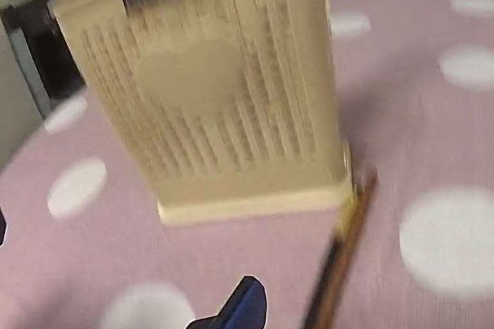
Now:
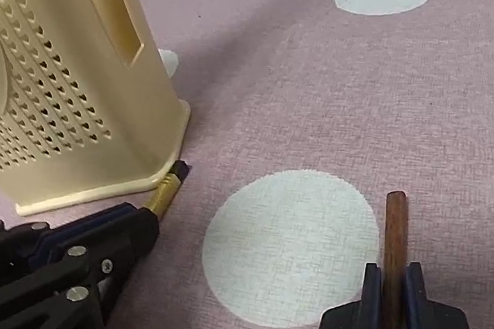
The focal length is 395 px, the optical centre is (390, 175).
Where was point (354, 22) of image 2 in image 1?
[464, 88]
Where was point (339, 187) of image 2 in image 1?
[493, 203]
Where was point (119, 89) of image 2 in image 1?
[334, 117]
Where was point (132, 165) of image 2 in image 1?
[320, 180]
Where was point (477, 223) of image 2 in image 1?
out of view
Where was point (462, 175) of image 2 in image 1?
out of view
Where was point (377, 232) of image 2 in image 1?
out of view
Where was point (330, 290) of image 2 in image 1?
out of view
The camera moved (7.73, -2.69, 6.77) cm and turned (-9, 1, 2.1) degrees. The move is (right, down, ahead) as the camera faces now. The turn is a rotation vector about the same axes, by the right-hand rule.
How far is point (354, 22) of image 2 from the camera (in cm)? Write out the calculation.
In image 1: (464, 88)
Lens distortion: too large to triangulate
Estimated depth ~ 24.4 cm
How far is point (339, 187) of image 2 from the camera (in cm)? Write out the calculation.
In image 1: (493, 203)
Lens distortion: small
Corrected for the turn = (493, 203) rotated by (9, -1, -2.1) degrees = (486, 137)
Disparity in x = 486 - 339 = 147 px
Pixels from centre = 486 - 390 = 96 px
Depth = (focal length * move right - pixels from centre * move ahead) / disparity = (395 * 7.73 - 96 * 6.77) / 147 = (3053.35 - 649.92) / 147 = 2403.43 / 147 = 16.3 cm
